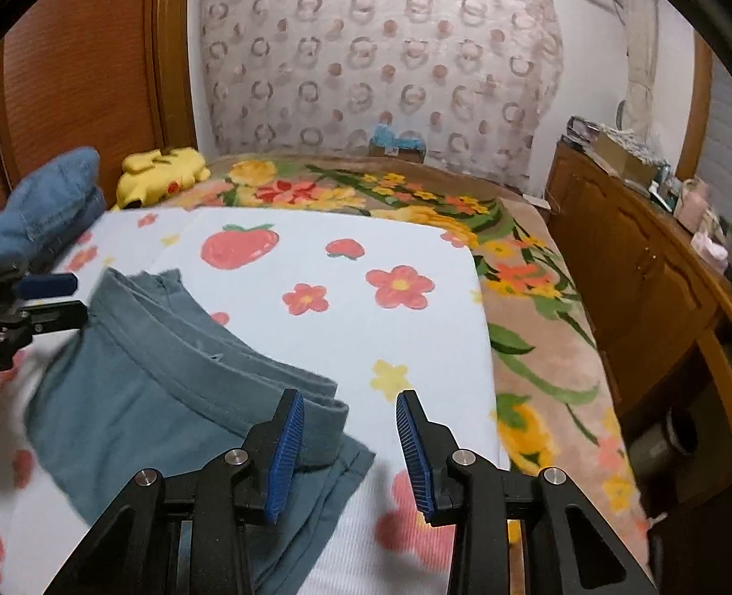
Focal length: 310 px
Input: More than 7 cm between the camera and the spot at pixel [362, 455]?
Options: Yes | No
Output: Yes
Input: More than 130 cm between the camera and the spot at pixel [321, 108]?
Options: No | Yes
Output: Yes
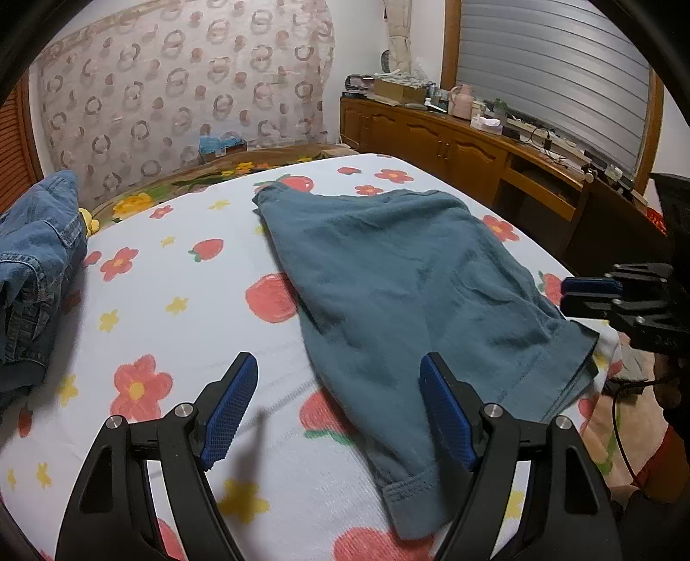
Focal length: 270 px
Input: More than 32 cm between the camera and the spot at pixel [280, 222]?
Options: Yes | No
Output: No
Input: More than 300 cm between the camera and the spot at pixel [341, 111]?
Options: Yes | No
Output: No
